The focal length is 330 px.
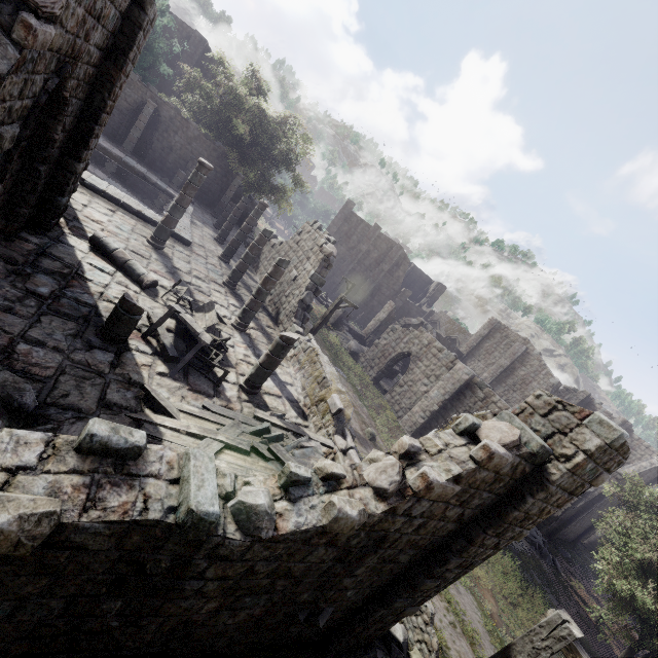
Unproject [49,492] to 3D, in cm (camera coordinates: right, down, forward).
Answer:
(-240, 141, 283)

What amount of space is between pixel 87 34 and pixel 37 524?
8330 mm

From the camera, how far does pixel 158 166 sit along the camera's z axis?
1014 inches

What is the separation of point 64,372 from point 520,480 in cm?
850

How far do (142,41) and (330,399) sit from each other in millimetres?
11182

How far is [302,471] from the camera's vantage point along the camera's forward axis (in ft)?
14.7

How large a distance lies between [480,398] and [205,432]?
17312 mm

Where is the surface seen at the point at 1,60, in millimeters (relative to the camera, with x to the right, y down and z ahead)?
(-4273, -3508, 4293)

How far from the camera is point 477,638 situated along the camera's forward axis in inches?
404

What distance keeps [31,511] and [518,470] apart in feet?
20.4

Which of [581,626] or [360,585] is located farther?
[581,626]

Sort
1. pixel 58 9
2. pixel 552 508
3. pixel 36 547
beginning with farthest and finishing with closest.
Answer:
pixel 552 508
pixel 58 9
pixel 36 547

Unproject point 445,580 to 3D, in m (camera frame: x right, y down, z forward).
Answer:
(2.33, 5.01, 6.56)

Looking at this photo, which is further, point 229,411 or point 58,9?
point 229,411

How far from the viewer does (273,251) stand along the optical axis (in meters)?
20.3

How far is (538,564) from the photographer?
19.9 meters

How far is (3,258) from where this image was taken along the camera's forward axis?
290 inches

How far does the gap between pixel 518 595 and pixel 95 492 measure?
1879 cm

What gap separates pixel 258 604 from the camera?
4863mm

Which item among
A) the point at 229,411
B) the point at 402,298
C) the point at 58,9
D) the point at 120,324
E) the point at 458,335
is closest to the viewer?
the point at 58,9

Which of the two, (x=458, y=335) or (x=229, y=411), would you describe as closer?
(x=229, y=411)

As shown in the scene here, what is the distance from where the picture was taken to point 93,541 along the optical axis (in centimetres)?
302

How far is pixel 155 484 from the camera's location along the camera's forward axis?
3.33 metres
